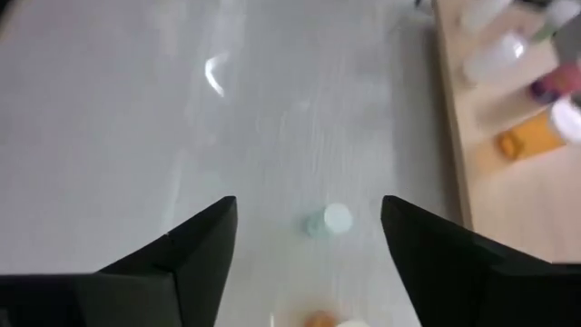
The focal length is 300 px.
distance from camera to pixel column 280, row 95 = 34.9 cm.
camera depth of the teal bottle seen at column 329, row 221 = 24.8 cm.
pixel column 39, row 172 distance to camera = 26.2 cm.
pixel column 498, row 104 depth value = 37.0 cm.
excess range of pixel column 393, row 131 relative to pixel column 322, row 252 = 7.2 cm.
